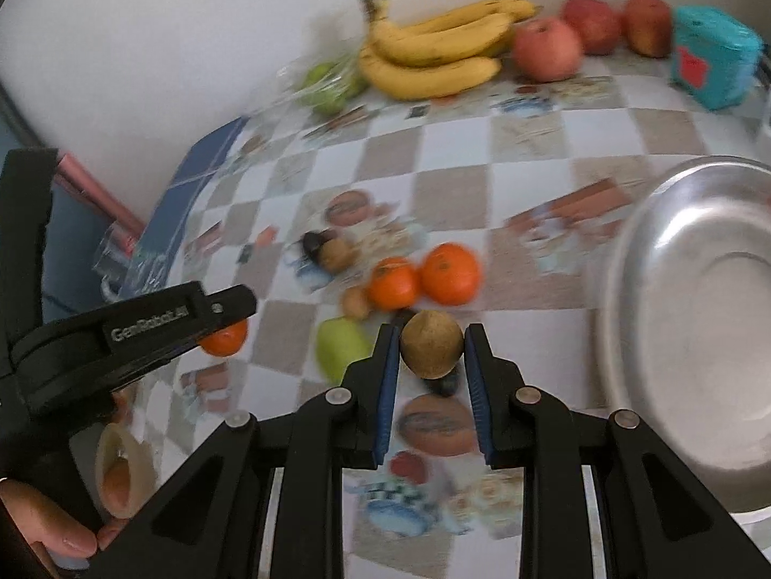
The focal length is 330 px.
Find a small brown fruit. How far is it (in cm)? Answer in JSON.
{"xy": [432, 350], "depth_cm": 11.8}
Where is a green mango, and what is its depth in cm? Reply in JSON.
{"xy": [341, 348], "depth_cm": 18.9}
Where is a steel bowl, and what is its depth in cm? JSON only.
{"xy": [672, 256], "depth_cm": 17.3}
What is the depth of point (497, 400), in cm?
8.0
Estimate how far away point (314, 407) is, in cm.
7.3
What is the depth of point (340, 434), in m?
0.069
